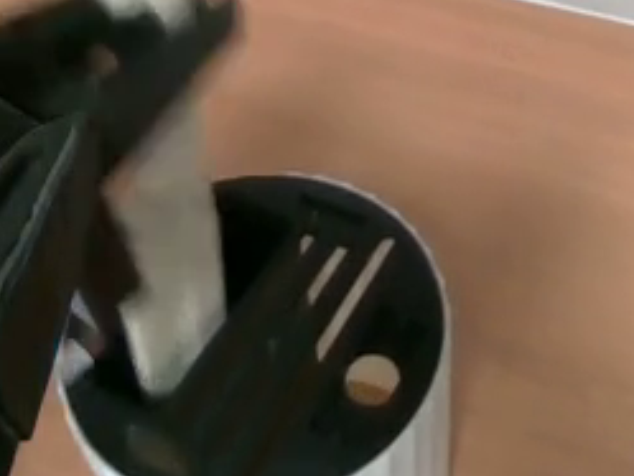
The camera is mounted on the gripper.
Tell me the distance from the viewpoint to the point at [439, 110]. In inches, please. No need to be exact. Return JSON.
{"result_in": 24}
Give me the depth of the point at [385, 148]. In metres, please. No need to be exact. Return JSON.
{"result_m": 0.60}
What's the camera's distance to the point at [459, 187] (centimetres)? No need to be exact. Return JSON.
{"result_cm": 56}
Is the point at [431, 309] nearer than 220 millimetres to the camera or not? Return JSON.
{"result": false}
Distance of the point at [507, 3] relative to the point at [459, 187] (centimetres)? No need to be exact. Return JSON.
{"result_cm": 20}
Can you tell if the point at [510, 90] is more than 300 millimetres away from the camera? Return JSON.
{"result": true}
